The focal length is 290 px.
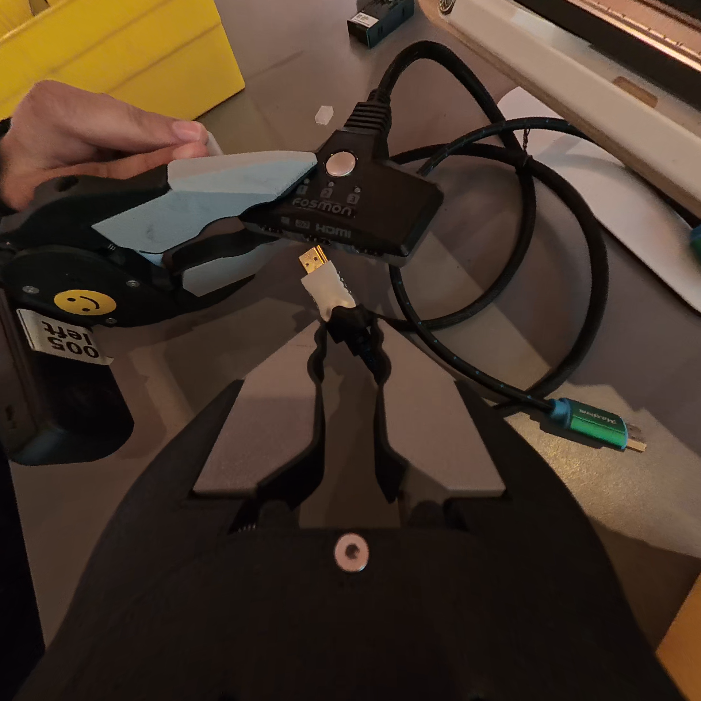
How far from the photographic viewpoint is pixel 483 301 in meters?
0.180

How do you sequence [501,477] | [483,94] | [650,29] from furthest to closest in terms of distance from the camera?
[483,94]
[650,29]
[501,477]

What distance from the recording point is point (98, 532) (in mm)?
190

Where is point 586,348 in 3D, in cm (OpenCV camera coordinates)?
(12.7, -0.1, 15.9)

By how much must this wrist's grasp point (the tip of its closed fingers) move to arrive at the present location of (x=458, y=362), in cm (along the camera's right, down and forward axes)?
(6.1, 2.1, 1.3)

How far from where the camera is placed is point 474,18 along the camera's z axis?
0.433 feet

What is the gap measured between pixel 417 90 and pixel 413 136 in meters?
0.054

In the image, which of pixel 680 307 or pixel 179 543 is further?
pixel 680 307

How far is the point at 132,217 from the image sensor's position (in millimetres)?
129

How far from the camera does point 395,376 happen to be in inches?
3.80

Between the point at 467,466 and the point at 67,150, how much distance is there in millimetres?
206

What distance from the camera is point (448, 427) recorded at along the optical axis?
0.078m

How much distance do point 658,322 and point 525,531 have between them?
182 mm

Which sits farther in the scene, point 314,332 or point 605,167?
point 605,167

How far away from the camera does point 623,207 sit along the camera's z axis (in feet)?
0.605

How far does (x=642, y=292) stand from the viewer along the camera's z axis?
17.1cm

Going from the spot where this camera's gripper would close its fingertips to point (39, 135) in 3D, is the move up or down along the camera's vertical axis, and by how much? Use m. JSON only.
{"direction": "up", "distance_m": 0.079}

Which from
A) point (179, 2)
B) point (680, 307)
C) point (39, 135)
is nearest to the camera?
point (39, 135)

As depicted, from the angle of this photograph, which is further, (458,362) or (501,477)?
(458,362)

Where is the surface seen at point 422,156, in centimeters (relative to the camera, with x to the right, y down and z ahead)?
(5.6, -15.1, 22.8)

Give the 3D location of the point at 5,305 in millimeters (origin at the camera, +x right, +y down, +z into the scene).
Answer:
(-168, -22, 143)

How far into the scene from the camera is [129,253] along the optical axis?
0.157 meters

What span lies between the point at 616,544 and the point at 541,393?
0.245 ft

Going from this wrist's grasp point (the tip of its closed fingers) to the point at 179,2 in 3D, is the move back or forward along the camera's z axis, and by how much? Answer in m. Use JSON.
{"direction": "forward", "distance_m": 0.079}

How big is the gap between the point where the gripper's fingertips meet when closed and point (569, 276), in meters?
0.142

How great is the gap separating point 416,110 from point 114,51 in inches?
9.77
